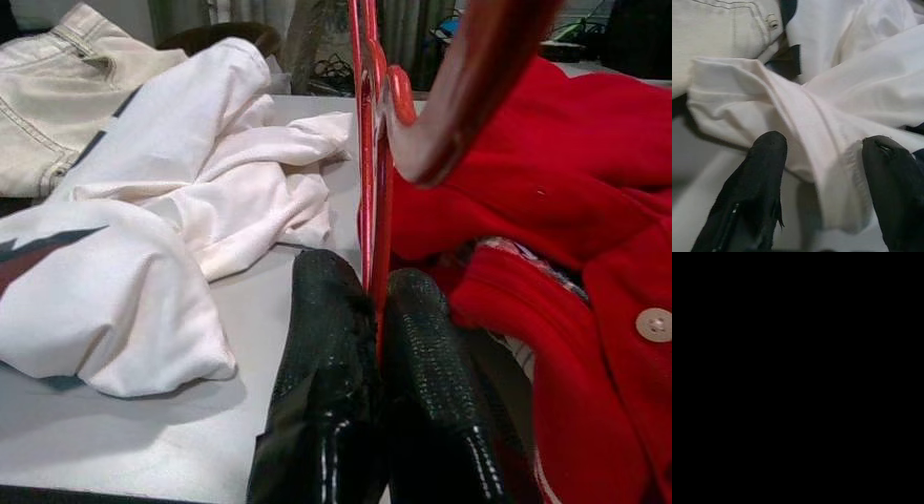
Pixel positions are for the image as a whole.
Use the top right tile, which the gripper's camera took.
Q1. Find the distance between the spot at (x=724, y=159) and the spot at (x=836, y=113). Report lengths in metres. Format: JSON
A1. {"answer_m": 0.074}

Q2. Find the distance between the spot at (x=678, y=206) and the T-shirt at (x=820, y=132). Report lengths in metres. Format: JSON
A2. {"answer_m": 0.084}

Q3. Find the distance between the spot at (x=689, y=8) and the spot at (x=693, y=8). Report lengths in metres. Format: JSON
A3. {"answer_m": 0.003}

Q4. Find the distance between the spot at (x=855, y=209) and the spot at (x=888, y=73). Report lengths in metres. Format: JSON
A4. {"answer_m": 0.087}

